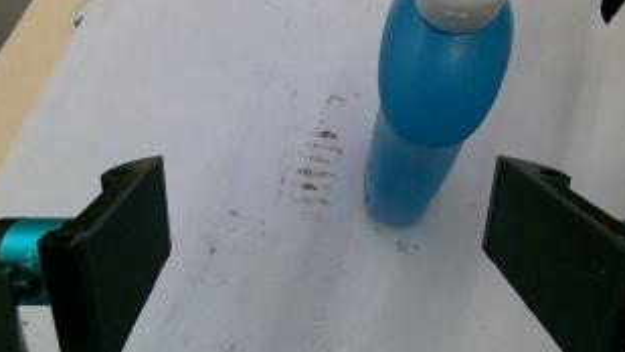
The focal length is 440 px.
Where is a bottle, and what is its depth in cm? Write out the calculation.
Position in the image: (448, 27)
Edge pixels: (380, 70), (498, 85)
Apparent span = sqrt((498 - 380)^2 + (85 - 70)^2) = 119 px
Physical span ≈ 4.7 cm
Depth = focal length * physical span / apparent span = 440 * 4.7 / 119 = 17.4 cm
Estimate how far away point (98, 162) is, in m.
0.366
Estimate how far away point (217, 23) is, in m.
0.405
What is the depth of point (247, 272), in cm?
31.9
